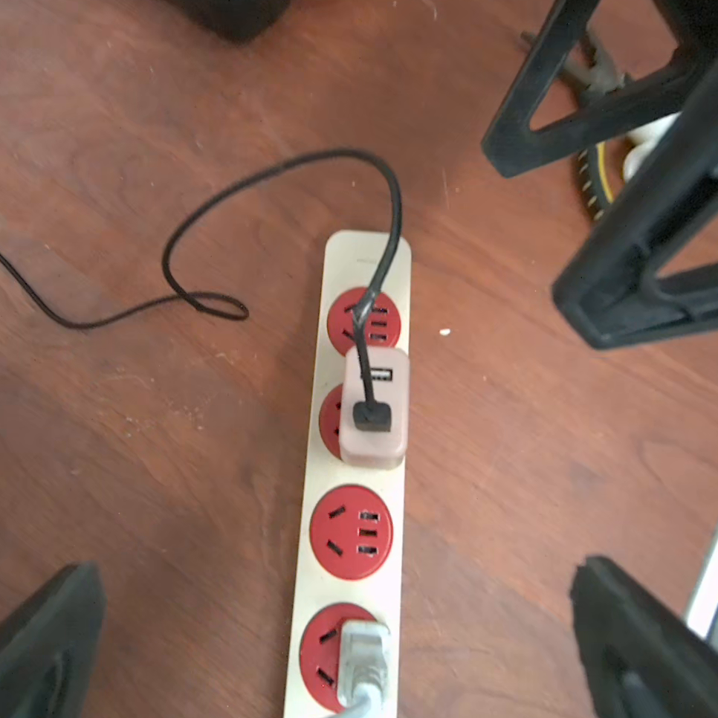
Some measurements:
Q: Along the gripper frame's vertical axis, how far is the white plug at (363,660) from where the gripper points?
A: Down: 5 inches
Q: how much further forward from the jaw tips to the pink USB adapter at (374,444)
A: 4 inches
Q: Should the end effector go left or right so it's aligned with the pink USB adapter at (374,444)?
A: Right
Q: Approach-axis distance from fingertips to the white plug at (363,660), please.
A: 2 inches
